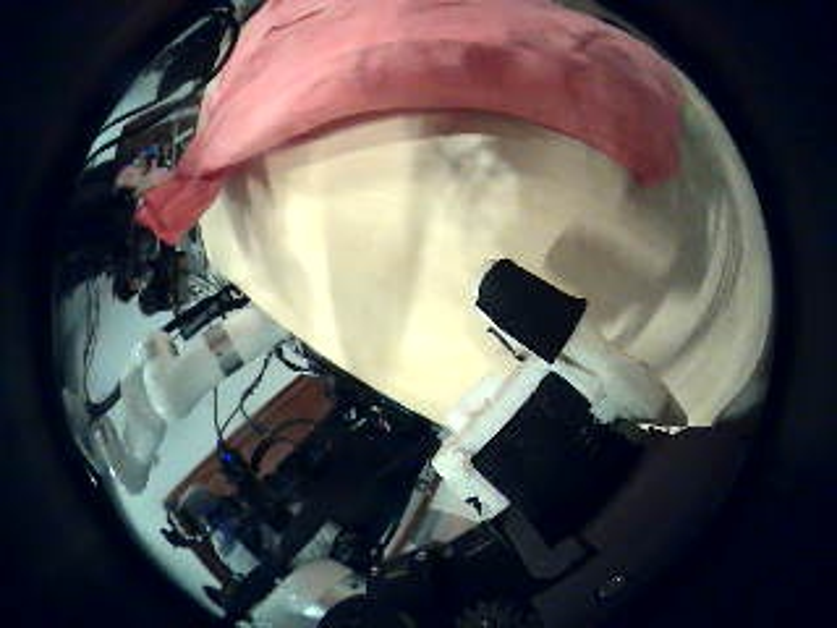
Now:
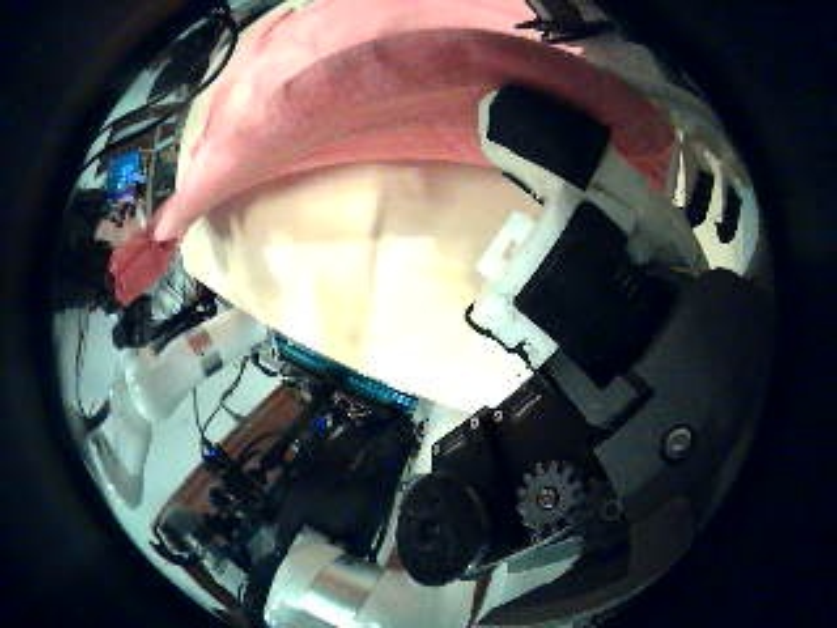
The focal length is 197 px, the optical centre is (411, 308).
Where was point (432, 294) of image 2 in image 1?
[477, 333]
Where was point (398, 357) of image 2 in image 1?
[427, 391]
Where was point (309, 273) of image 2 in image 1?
[325, 286]
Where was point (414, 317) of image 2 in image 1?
[450, 355]
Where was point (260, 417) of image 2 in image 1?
[284, 402]
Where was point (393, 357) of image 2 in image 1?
[420, 390]
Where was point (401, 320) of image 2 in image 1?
[433, 355]
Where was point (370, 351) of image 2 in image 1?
[394, 379]
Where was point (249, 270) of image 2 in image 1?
[265, 273]
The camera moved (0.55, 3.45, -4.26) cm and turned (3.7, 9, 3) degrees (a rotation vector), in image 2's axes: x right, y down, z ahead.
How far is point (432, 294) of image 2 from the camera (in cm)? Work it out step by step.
In image 1: (477, 333)
Lens distortion: small
With the camera's turn undone = (477, 333) rotated by (-3.7, -9, -3) degrees = (446, 342)
Disparity in y = 342 - 294 = 48 px
Pixels from centre = 342 - 308 = 34 px
Depth = (focal length · move down - pixels from centre · move ahead) / disparity = (197 · 3.45 - 34 · (-4.26)) / 48 = (679.65 - (-144.84)) / 48 = 824.49 / 48 = 17.2 cm
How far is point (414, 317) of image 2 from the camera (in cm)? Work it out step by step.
In image 1: (450, 355)
Lens distortion: small
With the camera's turn undone = (450, 355) rotated by (-3.7, -9, -3) degrees = (422, 366)
Disparity in y = 366 - 317 = 49 px
Pixels from centre = 366 - 308 = 58 px
Depth = (focal length · move down - pixels from centre · move ahead) / disparity = (197 · 3.45 - 58 · (-4.26)) / 49 = (679.65 - (-247.08)) / 49 = 926.73 / 49 = 18.9 cm
